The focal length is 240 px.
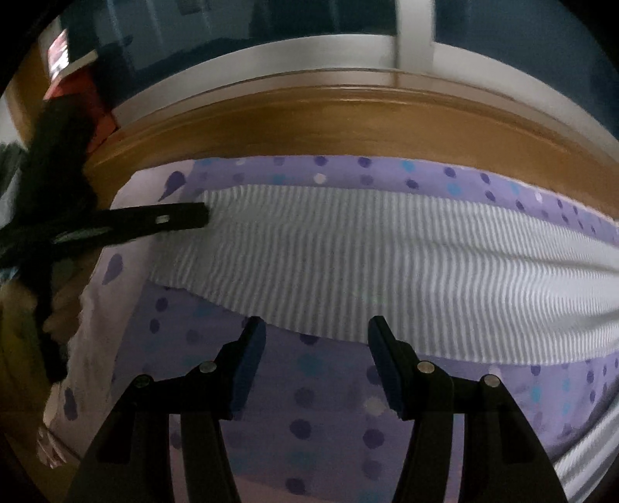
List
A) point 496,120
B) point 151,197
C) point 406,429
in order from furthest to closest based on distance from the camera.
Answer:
point 151,197 → point 496,120 → point 406,429

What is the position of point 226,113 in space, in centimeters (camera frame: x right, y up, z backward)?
(-8.7, 14.6, -19.2)

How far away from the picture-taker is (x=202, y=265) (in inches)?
6.99

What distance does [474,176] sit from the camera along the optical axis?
18.5 centimetres

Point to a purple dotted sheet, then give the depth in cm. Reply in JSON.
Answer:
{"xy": [309, 387], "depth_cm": 12.5}

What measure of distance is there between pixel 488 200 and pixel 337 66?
23.5 cm

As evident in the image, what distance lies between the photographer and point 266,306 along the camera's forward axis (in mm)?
155

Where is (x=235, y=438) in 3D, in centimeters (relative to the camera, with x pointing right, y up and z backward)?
(-4.8, -10.9, -10.9)

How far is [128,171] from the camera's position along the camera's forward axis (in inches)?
10.39

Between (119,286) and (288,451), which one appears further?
(119,286)

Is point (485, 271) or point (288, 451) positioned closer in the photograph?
point (288, 451)

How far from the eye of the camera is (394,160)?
0.203 meters

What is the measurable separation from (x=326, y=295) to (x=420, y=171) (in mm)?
145

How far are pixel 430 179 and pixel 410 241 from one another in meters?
0.074

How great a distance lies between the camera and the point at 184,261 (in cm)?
18.1

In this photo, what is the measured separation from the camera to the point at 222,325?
0.151 m

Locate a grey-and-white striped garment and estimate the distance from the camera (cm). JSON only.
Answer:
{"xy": [348, 248], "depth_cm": 16.9}

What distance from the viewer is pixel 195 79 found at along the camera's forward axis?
24.9cm

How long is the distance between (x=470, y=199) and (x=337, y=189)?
0.402 feet
